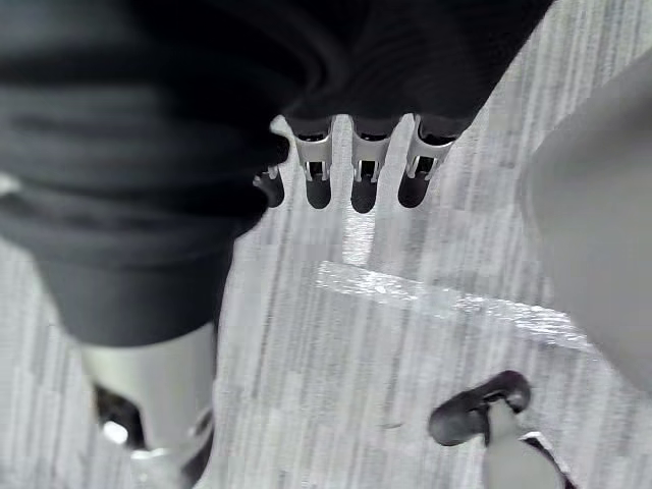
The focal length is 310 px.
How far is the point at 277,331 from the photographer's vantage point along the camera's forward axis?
2.074 feet

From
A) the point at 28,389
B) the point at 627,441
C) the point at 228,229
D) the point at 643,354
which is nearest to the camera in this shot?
the point at 228,229

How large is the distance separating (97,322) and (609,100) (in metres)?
0.20

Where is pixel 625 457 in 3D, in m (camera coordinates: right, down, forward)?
(0.499, 0.327, 0.481)

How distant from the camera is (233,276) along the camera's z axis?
0.67 meters

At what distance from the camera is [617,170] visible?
4.56 inches

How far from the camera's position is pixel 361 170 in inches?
6.22

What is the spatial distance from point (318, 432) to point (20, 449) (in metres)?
0.93

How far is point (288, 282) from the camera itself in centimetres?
62.9

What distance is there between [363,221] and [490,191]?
0.23 metres

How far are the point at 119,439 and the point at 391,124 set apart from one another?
124mm

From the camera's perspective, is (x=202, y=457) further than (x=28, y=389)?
No

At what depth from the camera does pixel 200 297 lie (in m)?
0.06

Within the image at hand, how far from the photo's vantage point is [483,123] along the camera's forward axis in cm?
53.9

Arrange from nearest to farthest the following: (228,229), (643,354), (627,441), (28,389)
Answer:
(228,229)
(643,354)
(627,441)
(28,389)

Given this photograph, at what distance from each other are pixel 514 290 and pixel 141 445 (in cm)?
59.2

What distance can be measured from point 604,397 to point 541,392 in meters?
0.09

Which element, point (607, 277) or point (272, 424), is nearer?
point (607, 277)

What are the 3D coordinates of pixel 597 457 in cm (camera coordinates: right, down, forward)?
(45.9, 33.1, 49.2)

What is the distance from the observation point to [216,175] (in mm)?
55

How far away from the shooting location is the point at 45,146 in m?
0.05

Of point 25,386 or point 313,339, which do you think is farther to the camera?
point 25,386

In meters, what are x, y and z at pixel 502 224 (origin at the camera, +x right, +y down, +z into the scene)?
(0.318, -0.055, 0.530)
